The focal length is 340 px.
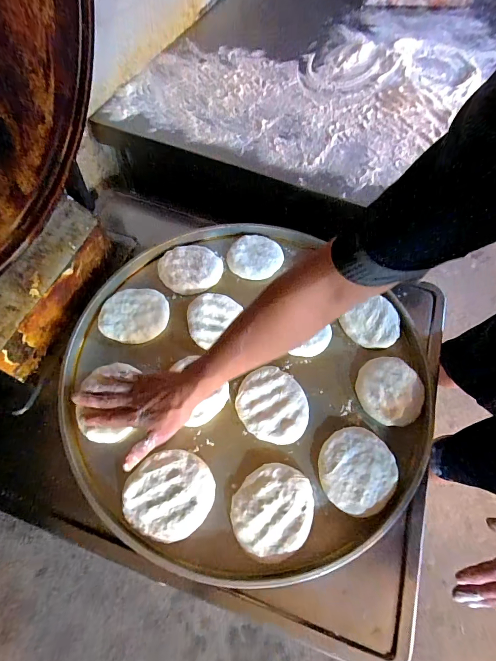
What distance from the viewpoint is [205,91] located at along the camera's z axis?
759 mm

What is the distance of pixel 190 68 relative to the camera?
808mm

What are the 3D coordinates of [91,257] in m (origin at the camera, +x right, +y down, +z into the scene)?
(-0.284, -0.133, 0.607)

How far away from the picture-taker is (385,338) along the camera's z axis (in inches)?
22.71

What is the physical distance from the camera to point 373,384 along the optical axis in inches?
21.02

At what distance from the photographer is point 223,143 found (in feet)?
2.223

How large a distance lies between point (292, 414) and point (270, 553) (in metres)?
0.180

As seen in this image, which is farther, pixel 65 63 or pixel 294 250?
pixel 294 250

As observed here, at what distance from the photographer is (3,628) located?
93.2cm

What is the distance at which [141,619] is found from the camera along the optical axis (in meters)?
0.984

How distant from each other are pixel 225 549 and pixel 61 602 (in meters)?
0.906

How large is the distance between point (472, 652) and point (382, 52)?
75.26 inches

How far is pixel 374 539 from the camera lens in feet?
1.412

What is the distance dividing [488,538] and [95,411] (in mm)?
1303

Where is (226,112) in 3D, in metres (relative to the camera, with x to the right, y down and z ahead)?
(-0.048, -0.473, 0.727)

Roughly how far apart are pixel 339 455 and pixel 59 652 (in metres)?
1.070

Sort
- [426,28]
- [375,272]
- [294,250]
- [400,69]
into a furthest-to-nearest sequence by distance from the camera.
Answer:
[426,28] > [400,69] > [294,250] > [375,272]

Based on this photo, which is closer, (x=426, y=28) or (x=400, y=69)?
(x=400, y=69)

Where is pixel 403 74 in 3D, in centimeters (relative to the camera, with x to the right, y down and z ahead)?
(37.3, -61.6, 80.6)

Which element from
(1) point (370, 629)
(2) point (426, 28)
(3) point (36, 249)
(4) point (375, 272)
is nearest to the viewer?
(4) point (375, 272)

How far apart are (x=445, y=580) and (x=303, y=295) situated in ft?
4.061

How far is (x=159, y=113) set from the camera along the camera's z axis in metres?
0.718

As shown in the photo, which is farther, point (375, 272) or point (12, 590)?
point (12, 590)
